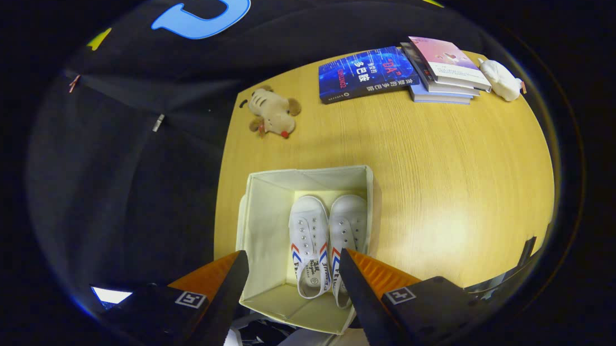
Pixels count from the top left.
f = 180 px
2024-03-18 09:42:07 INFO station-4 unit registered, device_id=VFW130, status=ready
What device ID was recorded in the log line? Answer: The device ID is VFW130.
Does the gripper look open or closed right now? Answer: The gripper looks open, with a wide gap between its two fingers.
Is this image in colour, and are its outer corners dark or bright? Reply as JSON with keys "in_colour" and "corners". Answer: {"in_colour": true, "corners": "dark"}
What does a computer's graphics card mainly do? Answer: It mainly renders images and video for display on a screen.
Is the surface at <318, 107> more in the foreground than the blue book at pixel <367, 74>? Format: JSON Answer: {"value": false}
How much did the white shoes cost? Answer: The photo gives no way to tell what the shoes cost.
